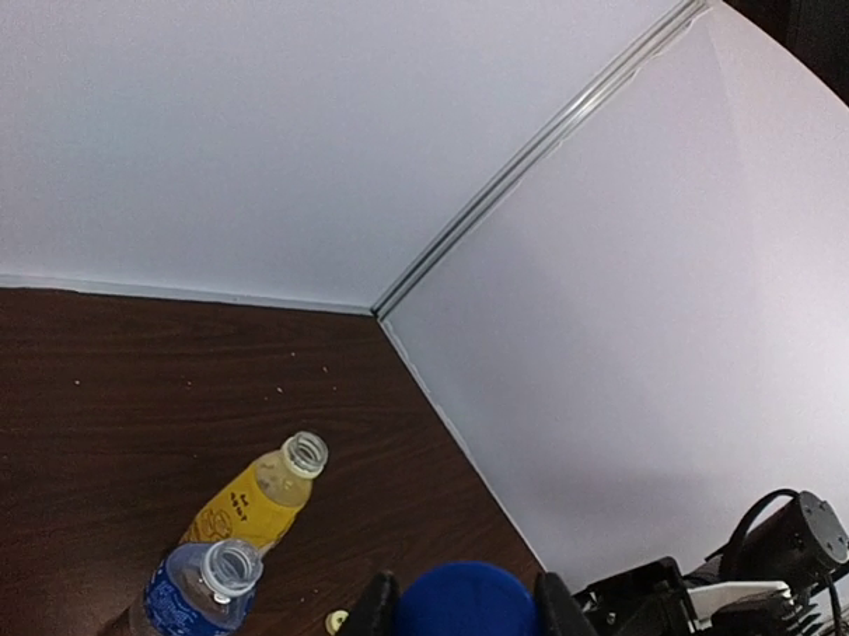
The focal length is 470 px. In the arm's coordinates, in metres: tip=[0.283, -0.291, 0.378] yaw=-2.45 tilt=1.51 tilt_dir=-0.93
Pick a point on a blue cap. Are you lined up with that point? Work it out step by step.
Blue cap: pixel (465, 617)
Going straight down, the gripper lands at: (466, 595)
Offset right in the image ~ -0.007 m
Offset up in the image ~ -0.011 m
Image right, in the arm's axes = (cos(yaw), sin(yaw)) = (cos(-2.45), sin(-2.45)) = (-0.770, -0.638)
Image up, in the arm's axes = (-sin(yaw), cos(yaw)) = (0.638, -0.770)
Move = offset right * image right + offset up * image up = -0.007 * (-0.770, -0.638) + (-0.011) * (0.638, -0.770) = (-0.002, 0.013) m
New position = tip + move = (0.283, -0.291) + (-0.002, 0.013) = (0.281, -0.278) m
Distance to move = sqrt((-0.002)**2 + 0.013**2) = 0.013 m
Lined up (within 0.02 m)? 0.013 < 0.02, so yes
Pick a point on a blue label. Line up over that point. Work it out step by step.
Blue label: pixel (173, 615)
Going straight down, the gripper lands at: (466, 595)
Offset right in the image ~ -0.031 m
Offset up in the image ~ 0.054 m (as if seen from straight overhead; perspective puts the point's pixel below the landing spot)
Image right, in the arm's axes = (cos(yaw), sin(yaw)) = (cos(-2.45), sin(-2.45)) = (-0.770, -0.638)
Image up, in the arm's axes = (-sin(yaw), cos(yaw)) = (0.638, -0.770)
Move = offset right * image right + offset up * image up = -0.031 * (-0.770, -0.638) + 0.054 * (0.638, -0.770) = (0.058, -0.022) m
New position = tip + move = (0.283, -0.291) + (0.058, -0.022) = (0.341, -0.313) m
Distance to move = sqrt(0.058**2 + (-0.022)**2) = 0.062 m
Lined up before moving (within 0.02 m)? 0.062 >= 0.02, so no
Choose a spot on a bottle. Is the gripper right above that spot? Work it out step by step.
Bottle: pixel (257, 507)
Going straight down, the gripper lands at: (466, 595)
Offset right in the image ~ -0.011 m
Offset up in the image ~ 0.150 m
Image right, in the arm's axes = (cos(yaw), sin(yaw)) = (cos(-2.45), sin(-2.45)) = (-0.770, -0.638)
Image up, in the arm's axes = (-sin(yaw), cos(yaw)) = (0.638, -0.770)
Move = offset right * image right + offset up * image up = -0.011 * (-0.770, -0.638) + 0.150 * (0.638, -0.770) = (0.104, -0.108) m
New position = tip + move = (0.283, -0.291) + (0.104, -0.108) = (0.387, -0.399) m
Distance to move = sqrt(0.104**2 + (-0.108)**2) = 0.150 m
Lined up (within 0.02 m)? 0.150 >= 0.02, so no
